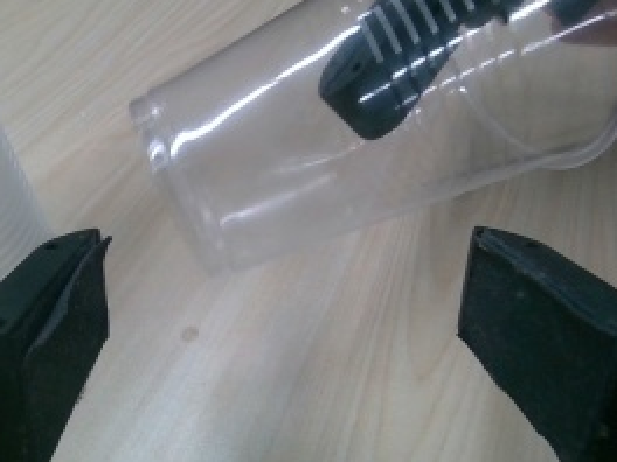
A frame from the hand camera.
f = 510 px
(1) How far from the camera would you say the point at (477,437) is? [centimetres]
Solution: 17.1 centimetres.
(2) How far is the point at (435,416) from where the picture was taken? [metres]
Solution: 0.174 metres.
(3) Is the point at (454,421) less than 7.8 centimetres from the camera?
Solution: No.
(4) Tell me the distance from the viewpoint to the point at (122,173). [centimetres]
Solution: 24.3 centimetres.
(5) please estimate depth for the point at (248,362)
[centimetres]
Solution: 18.1 centimetres.
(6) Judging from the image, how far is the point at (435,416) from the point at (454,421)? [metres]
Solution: 0.006 metres.
